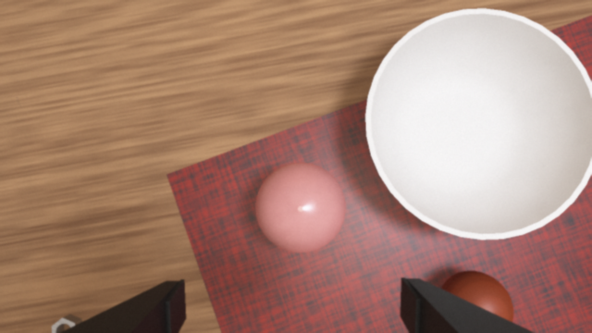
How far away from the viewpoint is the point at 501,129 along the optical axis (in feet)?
0.842

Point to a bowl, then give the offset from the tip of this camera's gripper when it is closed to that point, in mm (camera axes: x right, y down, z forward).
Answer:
(482, 124), offset (133, -72, 142)

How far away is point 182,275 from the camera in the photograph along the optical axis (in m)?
0.257

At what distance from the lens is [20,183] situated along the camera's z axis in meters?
0.264

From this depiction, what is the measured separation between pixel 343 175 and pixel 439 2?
14.8 cm

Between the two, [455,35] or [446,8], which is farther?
[446,8]

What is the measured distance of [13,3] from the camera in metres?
0.274

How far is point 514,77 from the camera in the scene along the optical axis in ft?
0.809

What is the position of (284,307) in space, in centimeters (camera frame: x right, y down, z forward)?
(-0.8, 9.9, 25.4)

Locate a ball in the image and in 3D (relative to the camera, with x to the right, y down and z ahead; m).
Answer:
[301,207], at (0.003, 0.023, 0.202)

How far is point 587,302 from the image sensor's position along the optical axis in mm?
251

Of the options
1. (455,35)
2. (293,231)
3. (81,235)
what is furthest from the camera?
(81,235)

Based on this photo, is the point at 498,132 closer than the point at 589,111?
No

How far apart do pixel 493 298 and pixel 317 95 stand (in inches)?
6.76

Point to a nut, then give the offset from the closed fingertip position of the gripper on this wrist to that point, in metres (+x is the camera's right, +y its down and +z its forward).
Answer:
(66,320), offset (-0.156, 0.063, 0.132)

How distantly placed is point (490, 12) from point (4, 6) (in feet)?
1.131

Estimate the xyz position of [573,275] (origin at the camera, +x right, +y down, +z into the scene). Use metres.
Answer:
(0.193, 0.076, 0.253)

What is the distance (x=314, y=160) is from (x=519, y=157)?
5.54 inches

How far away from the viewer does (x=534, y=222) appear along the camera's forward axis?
0.213 metres

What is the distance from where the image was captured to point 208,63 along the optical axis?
0.269m
